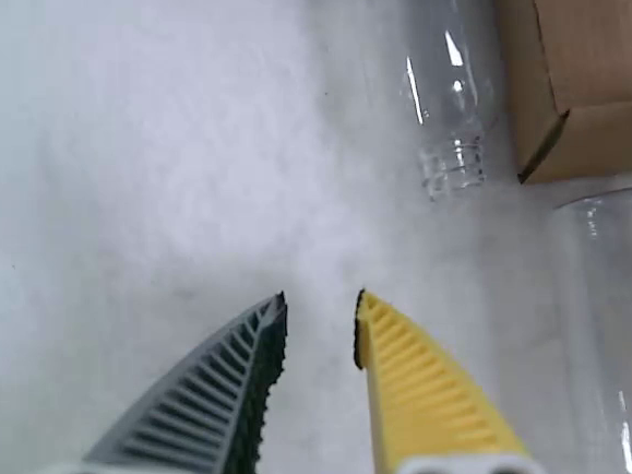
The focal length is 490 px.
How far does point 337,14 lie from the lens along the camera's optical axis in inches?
8.02

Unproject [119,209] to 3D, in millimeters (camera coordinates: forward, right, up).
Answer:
(204, -80, 11)

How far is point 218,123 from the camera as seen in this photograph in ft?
0.67

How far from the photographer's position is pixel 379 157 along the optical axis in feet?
0.61

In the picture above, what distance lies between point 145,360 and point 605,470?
15.9 cm

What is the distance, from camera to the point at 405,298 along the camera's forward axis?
17.2 cm

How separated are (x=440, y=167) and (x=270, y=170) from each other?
65 millimetres

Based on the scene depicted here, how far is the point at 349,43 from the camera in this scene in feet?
0.66

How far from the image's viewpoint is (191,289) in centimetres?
19.0

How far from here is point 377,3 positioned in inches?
7.90

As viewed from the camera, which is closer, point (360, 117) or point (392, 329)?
point (392, 329)

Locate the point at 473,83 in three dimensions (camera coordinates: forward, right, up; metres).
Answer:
(0.185, 0.059, 0.058)

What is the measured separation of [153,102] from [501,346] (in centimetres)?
16.9

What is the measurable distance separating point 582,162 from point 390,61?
8.2 cm

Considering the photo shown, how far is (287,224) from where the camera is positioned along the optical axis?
188mm

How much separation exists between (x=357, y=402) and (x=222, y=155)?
10.8cm

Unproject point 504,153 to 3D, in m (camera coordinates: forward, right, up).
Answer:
(0.176, 0.068, 0.030)

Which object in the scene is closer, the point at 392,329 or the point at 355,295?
the point at 392,329

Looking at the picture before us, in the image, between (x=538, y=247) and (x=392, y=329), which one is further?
(x=538, y=247)

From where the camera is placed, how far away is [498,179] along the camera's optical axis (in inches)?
6.88

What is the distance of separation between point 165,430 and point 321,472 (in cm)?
9.4
